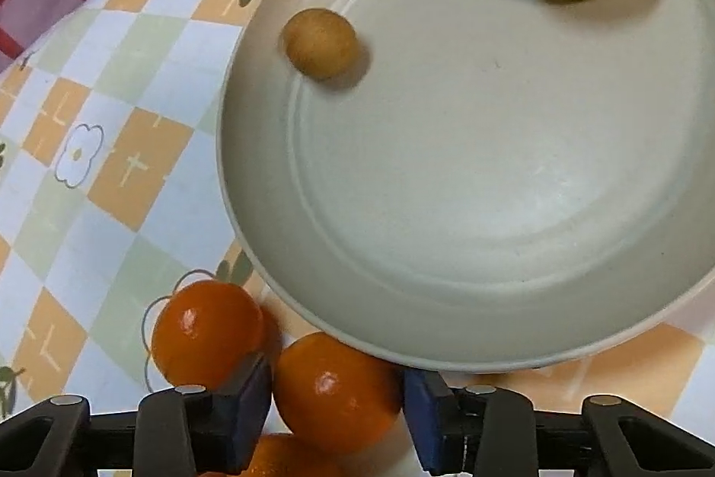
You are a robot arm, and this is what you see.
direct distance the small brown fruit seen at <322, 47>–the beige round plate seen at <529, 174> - 9cm
